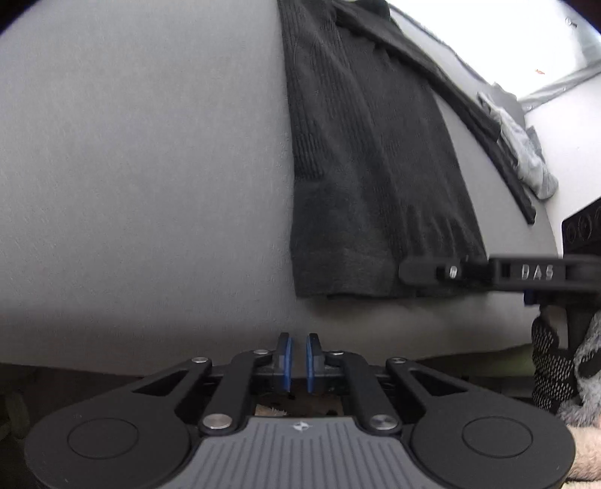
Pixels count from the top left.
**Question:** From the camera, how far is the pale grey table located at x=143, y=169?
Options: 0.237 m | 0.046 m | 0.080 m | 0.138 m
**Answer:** 0.138 m

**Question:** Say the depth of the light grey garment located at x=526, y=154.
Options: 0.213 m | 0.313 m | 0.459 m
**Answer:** 0.459 m

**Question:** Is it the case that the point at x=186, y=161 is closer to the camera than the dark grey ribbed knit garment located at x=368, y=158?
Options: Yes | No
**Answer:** Yes

